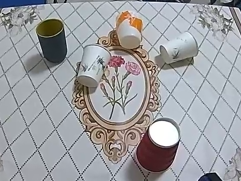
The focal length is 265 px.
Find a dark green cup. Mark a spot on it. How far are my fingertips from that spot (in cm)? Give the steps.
Where the fingertips would meet: pixel (88, 166), depth ≈ 13.1 cm
Dark green cup: pixel (51, 40), depth ≈ 63.6 cm
Ahead = object depth − fingertip depth = 63.6 − 13.1 = 50.5 cm
Right of the fingertips ≈ -9.1 cm
Down from the fingertips ≈ -17.5 cm
Total distance = √(ahead² + right² + down²) = √(50.5² + (-9.1)² + (-17.5)²) = 54.2 cm
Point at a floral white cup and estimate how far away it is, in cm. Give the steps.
Position in the image: (94, 66)
Edges: (84, 85), (100, 45)
Span in pixels = √((100 − 84)² + (85 − 45)²) = 43 px
Actual span ≈ 10.6 cm
Depth = focal length × actual span / span in pixels = 265 × 10.6 / 43 = 65.3 cm
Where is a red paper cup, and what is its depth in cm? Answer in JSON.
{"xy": [158, 146], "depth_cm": 45.0}
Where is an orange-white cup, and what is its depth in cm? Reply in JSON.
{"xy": [128, 29], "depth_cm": 68.0}
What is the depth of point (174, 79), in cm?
66.1
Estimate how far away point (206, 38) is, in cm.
73.8
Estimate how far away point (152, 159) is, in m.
0.491
